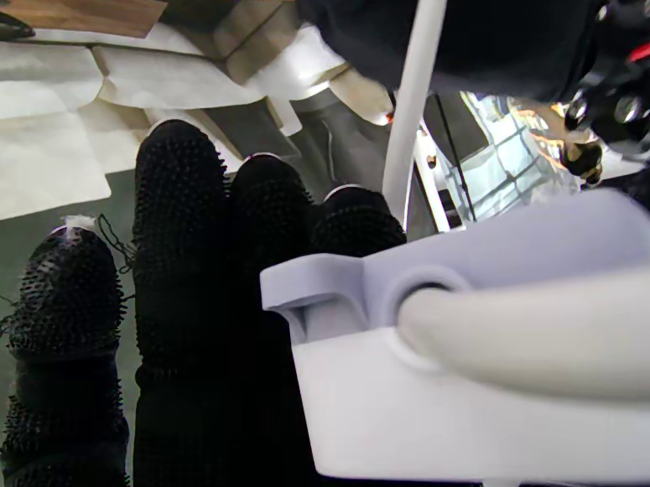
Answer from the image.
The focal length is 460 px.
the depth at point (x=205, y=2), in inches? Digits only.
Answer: 40.1
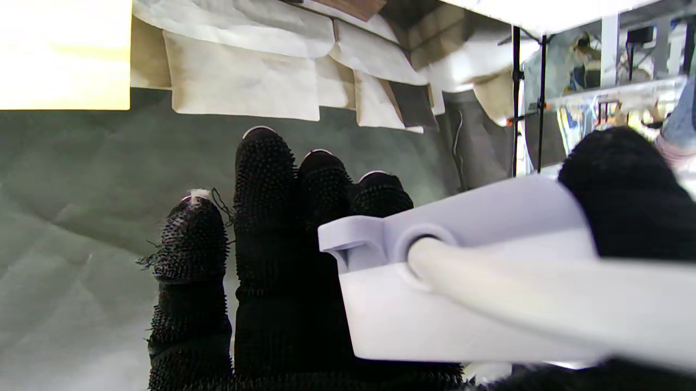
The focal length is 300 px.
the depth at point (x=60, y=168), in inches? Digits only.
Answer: 17.6
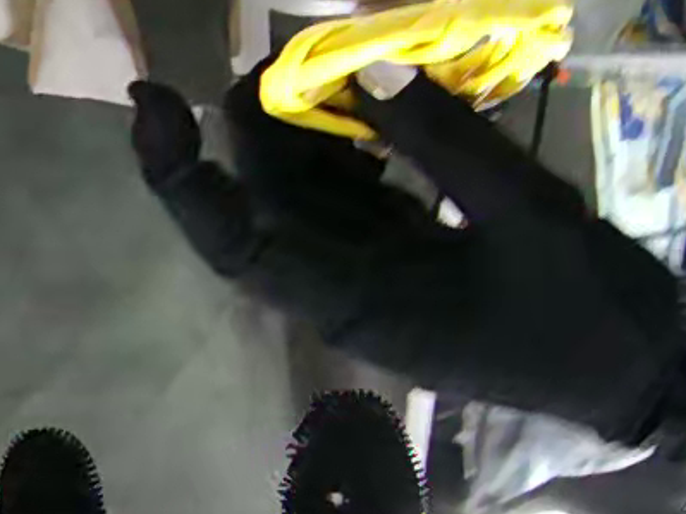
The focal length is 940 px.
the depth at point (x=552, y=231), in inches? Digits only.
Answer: 11.0
